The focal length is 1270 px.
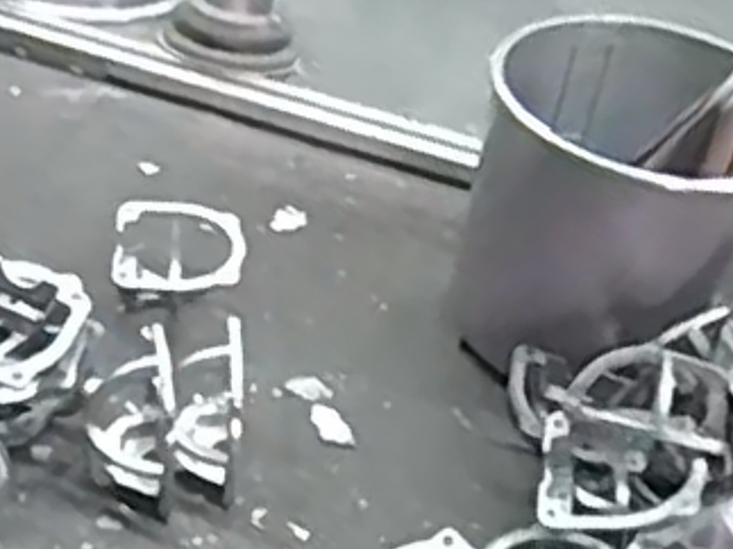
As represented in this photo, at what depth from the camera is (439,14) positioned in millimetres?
1214

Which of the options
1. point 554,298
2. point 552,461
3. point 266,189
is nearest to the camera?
point 552,461

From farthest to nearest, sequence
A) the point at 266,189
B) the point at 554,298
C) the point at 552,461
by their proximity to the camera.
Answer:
the point at 266,189 → the point at 554,298 → the point at 552,461

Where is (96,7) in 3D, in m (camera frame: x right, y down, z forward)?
(-0.231, -0.226, 1.073)

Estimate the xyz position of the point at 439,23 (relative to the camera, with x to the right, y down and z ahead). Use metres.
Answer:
(0.063, -0.228, 1.190)

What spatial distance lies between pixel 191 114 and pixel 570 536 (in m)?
0.493

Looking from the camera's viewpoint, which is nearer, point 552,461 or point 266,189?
point 552,461

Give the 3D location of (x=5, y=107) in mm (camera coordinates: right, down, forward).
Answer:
(-276, -127, 951)

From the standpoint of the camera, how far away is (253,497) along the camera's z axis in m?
0.673

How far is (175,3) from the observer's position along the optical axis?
43.88 inches

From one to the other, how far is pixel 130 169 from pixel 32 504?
1.102ft

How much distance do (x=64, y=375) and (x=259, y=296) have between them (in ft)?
0.654

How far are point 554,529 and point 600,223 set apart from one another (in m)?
0.181

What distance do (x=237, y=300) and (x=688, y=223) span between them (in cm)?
27.6

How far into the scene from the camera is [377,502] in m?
0.692

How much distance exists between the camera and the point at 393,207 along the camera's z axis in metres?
0.944

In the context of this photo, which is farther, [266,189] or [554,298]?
[266,189]

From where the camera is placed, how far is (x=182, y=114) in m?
0.982

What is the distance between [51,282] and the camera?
0.660m

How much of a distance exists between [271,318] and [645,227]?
234mm

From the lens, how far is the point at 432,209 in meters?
0.945

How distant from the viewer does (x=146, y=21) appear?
107.4 cm
